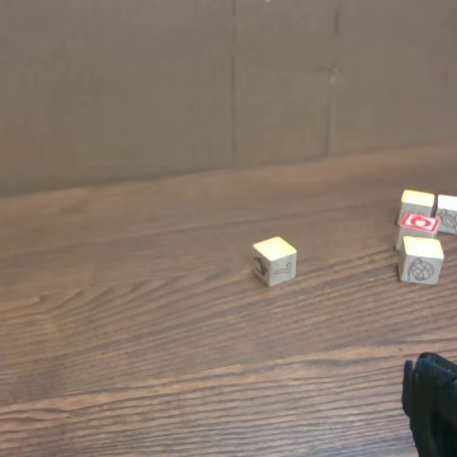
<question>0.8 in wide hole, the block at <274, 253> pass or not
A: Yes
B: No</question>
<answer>B</answer>
